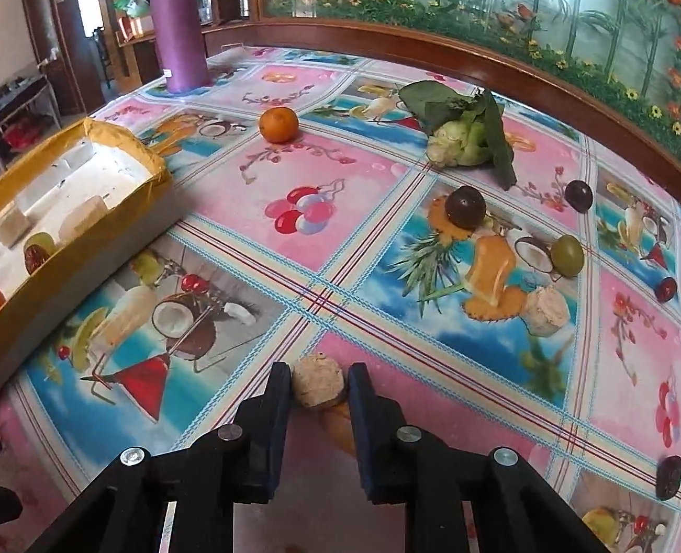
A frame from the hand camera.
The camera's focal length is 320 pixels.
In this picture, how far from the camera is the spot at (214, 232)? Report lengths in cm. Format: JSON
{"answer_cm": 17.9}
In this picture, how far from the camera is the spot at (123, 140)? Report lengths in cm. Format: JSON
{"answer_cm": 19.0}
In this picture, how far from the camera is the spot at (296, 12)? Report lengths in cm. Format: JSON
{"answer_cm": 97.4}
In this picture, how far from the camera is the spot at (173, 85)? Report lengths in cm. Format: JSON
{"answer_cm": 34.7}
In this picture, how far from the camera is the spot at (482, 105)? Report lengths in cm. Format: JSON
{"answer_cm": 20.2}
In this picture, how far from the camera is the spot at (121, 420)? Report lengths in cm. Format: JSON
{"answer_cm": 10.8}
